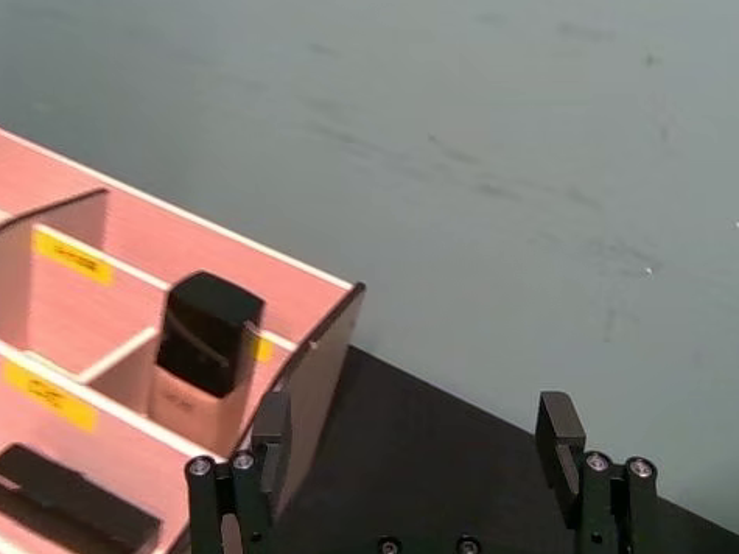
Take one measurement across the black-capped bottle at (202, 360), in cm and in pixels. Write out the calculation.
True size: about 4.2 cm
Opposite edges: (157, 352), (251, 369)
Size in pixels = sqrt((251 - 157)^2 + (369 - 352)^2) = 96 px
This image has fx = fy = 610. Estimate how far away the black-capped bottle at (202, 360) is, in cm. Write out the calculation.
Distance = focal length * true size / size in pixels = 610 * 4.2 / 96 = 26.7 cm
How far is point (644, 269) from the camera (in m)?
0.426
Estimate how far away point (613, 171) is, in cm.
41.5
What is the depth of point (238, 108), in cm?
50.7
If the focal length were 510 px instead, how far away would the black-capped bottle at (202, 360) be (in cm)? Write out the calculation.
Distance = focal length * true size / size in pixels = 510 * 4.2 / 96 = 22.3 cm
